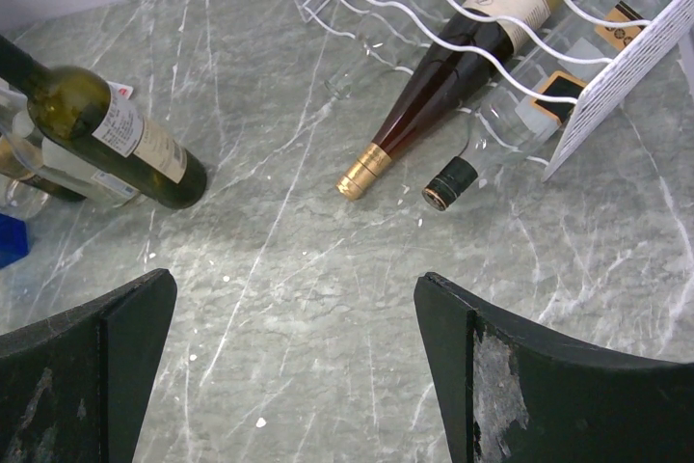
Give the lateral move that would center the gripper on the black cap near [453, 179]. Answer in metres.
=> Probably 0.137 metres right.
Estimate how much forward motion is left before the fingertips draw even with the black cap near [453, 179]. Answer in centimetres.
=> Estimated 20.2 centimetres.
